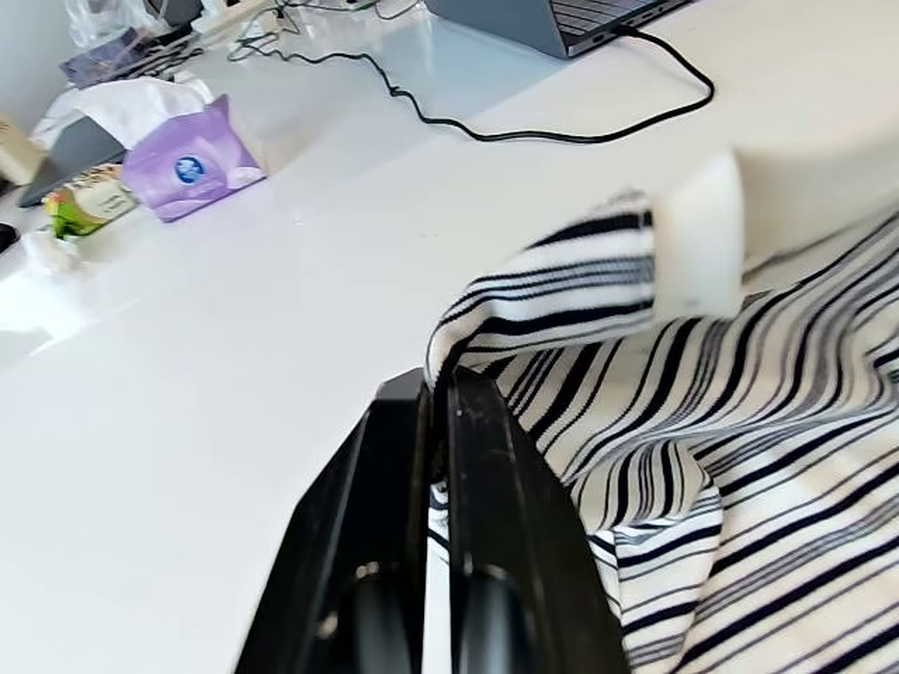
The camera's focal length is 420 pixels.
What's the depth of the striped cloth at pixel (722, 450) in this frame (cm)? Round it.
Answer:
15 cm
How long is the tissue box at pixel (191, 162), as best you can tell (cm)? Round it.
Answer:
11 cm
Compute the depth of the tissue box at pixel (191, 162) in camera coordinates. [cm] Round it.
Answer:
40 cm
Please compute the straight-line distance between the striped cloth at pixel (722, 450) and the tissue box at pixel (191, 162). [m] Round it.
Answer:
0.47 m
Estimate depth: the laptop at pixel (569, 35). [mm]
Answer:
421 mm
